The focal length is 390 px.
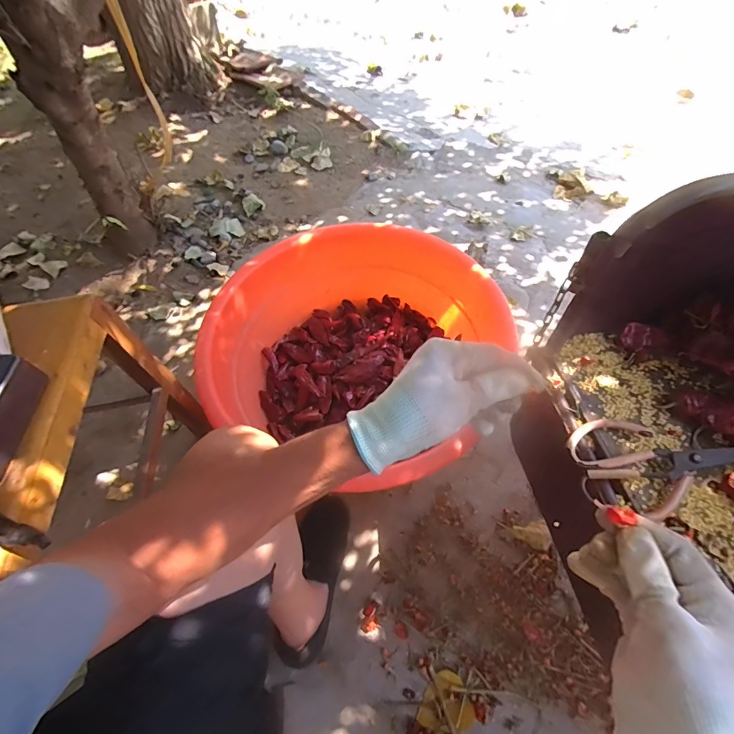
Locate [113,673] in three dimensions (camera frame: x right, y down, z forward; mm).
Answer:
(-212, 256, 328)

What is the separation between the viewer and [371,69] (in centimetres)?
189.0

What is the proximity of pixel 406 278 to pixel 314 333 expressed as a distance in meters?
0.261

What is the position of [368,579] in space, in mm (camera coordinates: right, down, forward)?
(3, 401, 739)

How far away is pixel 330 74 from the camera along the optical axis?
180.4 centimetres

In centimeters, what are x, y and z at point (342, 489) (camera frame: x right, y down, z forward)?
(-3.6, 18.2, 58.0)

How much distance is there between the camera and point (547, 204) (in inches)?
52.53

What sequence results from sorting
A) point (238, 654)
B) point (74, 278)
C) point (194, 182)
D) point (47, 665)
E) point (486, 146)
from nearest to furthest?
point (47, 665) < point (238, 654) < point (74, 278) < point (194, 182) < point (486, 146)

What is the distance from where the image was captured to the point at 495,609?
0.713m

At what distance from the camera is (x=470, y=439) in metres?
0.621

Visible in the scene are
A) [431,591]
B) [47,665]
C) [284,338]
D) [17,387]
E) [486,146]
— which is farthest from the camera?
[486,146]

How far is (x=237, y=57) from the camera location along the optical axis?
5.648ft

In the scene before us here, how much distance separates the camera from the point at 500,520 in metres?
0.788

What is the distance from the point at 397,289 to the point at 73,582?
2.782 feet

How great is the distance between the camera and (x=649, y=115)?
5.327 feet

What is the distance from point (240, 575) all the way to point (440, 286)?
70.7 cm

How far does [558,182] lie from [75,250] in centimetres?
160.9

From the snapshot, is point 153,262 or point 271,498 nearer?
point 271,498

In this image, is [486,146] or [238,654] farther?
[486,146]

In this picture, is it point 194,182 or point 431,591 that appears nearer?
point 431,591

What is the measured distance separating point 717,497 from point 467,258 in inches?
21.93

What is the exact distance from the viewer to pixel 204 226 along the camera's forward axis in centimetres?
126.9

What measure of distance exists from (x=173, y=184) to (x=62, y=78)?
2.264ft
